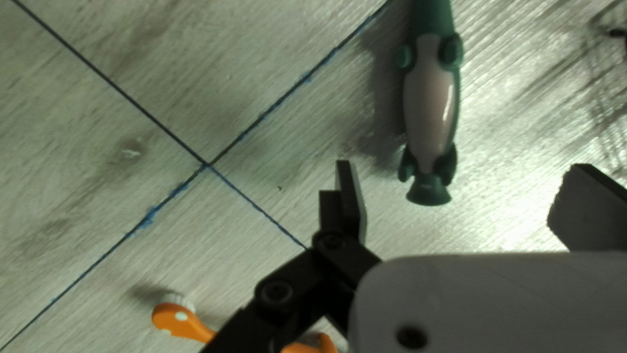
Quick one: depth of the point at (224,91)? A rough figure will do. -> 15 cm
between the point at (324,179) and the point at (106,102) which is further from camera -> the point at (324,179)
The point at (551,192) to the point at (185,129), how far? A rough figure will do. -> 21 cm
Compare the depth of the point at (551,192) and the point at (185,129); which is closer to the camera? -> the point at (185,129)
Looking from the camera, how much further away is the point at (193,57) than the point at (344,310)? A rough figure will do. -> 3 cm
